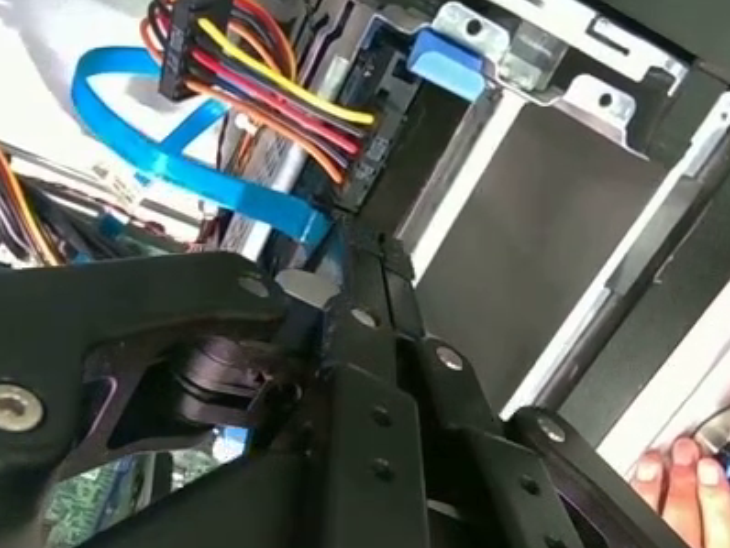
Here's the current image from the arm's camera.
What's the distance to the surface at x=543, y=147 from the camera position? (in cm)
I'd say 27.1 centimeters.

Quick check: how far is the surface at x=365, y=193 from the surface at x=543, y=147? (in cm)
About 12.1 centimeters.

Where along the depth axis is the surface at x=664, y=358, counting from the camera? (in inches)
I'd estimate 7.4 inches.

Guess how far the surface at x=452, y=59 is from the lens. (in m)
The camera is 0.157 meters from the surface at x=452, y=59.

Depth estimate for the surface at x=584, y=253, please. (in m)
It's roughly 0.219 meters from the lens.

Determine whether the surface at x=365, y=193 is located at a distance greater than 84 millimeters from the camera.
Yes

